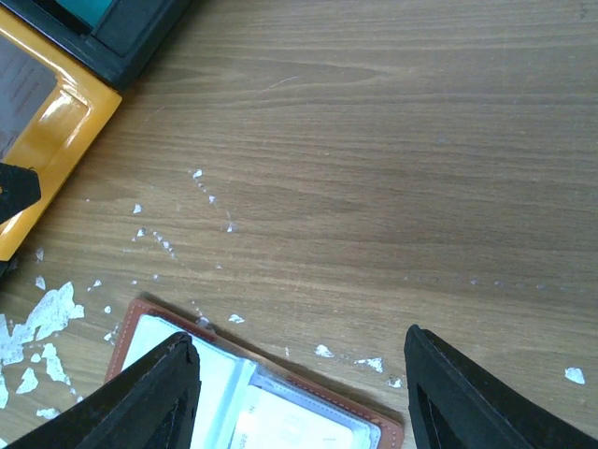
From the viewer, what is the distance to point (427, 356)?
0.083 meters

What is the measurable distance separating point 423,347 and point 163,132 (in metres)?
0.199

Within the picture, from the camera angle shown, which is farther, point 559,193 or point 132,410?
point 559,193

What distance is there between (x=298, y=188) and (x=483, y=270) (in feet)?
0.319

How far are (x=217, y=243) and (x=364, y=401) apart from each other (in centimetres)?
11.0

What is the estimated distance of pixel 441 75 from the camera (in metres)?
0.179

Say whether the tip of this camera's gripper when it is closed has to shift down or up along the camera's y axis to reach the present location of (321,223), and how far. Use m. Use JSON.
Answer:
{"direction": "up", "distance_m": 0.034}

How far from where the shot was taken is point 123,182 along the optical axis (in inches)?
9.00

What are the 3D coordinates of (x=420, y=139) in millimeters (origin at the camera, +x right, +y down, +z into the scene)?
(59, -42, 179)

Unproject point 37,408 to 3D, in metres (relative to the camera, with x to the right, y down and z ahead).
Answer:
(-0.164, 0.114, 0.226)

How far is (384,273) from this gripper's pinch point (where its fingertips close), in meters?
0.090

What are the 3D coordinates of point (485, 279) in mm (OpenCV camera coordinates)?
(82, 24, 162)

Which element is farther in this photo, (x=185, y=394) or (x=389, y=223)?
(x=389, y=223)

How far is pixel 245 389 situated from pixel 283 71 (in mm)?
170

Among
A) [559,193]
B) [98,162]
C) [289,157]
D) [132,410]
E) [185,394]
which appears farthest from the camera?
[98,162]

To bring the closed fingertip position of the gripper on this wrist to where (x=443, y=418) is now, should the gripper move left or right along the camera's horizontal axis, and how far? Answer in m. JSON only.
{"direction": "right", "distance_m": 0.032}

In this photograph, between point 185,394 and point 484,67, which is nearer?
point 185,394

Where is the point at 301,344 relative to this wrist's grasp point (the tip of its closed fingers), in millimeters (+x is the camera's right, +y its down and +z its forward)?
(0, 26, 87)

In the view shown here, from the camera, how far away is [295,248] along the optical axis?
0.190 meters

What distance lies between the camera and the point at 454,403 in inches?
2.79

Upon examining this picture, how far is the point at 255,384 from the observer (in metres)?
0.175

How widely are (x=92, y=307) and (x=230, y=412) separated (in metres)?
0.111

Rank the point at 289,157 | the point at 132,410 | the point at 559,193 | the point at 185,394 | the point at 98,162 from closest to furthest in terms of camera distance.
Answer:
the point at 132,410, the point at 185,394, the point at 559,193, the point at 289,157, the point at 98,162

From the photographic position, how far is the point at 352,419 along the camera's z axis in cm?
16.1

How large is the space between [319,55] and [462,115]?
83mm

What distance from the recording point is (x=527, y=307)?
15.6cm

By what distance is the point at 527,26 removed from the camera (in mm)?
171
